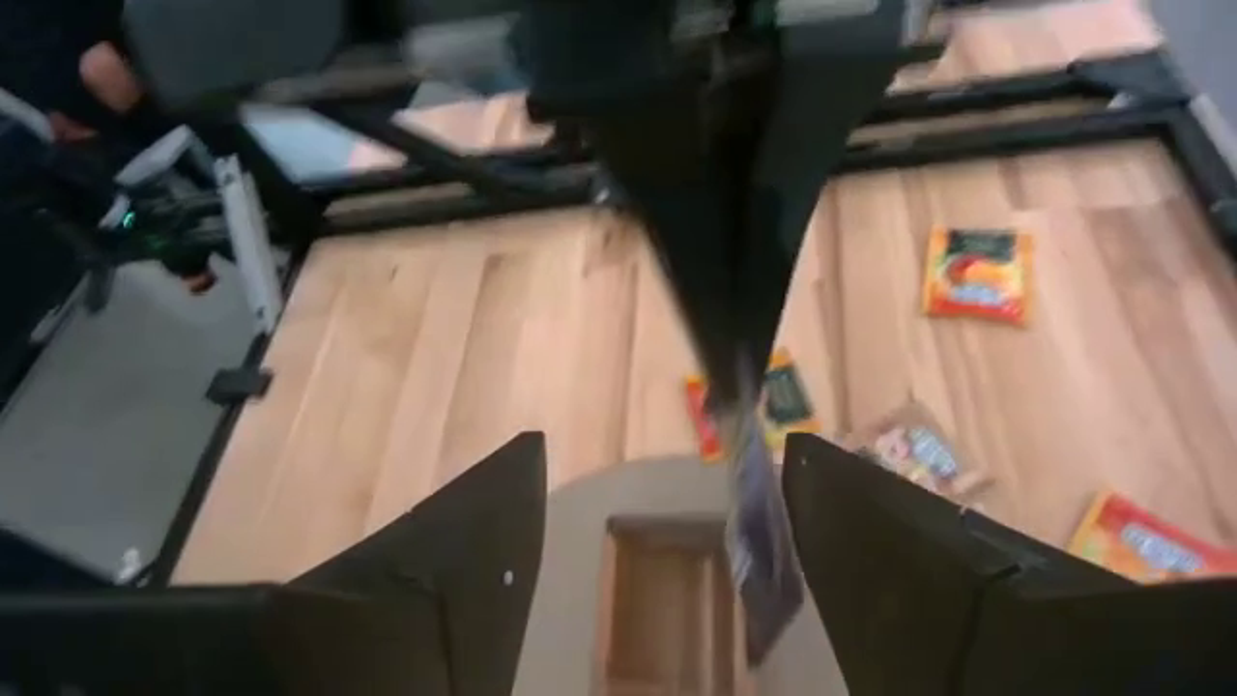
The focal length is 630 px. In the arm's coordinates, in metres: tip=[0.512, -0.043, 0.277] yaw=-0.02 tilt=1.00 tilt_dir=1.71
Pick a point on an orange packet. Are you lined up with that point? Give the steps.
Orange packet: pixel (977, 269)
Going straight down, the gripper lands at: (754, 688)
Error right in the image ~ 0.184 m
Error up in the image ~ 0.250 m
Image right, in the arm's axes = (cos(yaw), sin(yaw)) = (cos(-0.02), sin(-0.02)) = (1.000, -0.020)
Image up, in the arm's axes = (-sin(yaw), cos(yaw)) = (0.020, 1.000)
Move = error right * image right + error up * image up = 0.184 * (1.000, -0.020) + 0.250 * (0.020, 1.000) = (0.189, 0.246) m
Goal = tip + move = (0.512, -0.043) + (0.189, 0.246) = (0.701, 0.203) m
Length of the move = sqrt(0.189**2 + 0.246**2) = 0.310 m
Lined up (within 0.02 m)? 0.310 >= 0.02, so no
